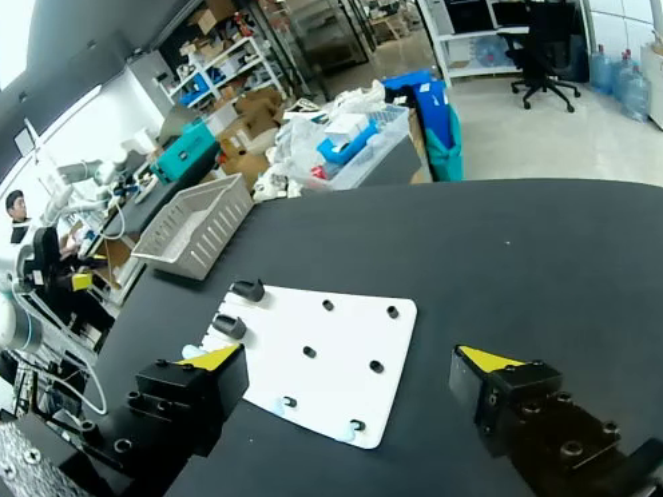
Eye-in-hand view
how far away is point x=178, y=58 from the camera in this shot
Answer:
~354.8 cm.
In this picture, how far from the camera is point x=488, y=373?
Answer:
~6.9 cm.
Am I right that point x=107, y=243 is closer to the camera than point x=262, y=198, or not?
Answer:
No.
